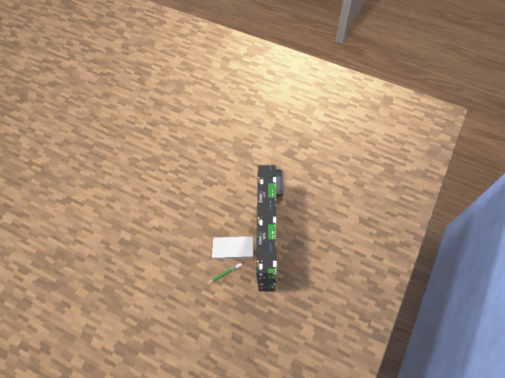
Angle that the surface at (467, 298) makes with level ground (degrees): 90
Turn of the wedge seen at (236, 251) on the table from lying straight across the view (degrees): 1
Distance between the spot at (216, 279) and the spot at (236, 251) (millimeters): 74
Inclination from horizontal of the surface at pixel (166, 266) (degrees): 0
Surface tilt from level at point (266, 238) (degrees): 0
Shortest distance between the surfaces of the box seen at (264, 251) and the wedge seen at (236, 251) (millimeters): 13
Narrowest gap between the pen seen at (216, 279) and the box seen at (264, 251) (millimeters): 37
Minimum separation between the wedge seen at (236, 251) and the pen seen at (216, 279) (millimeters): 10
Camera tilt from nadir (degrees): 25
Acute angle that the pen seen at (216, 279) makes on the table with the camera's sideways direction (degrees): 30
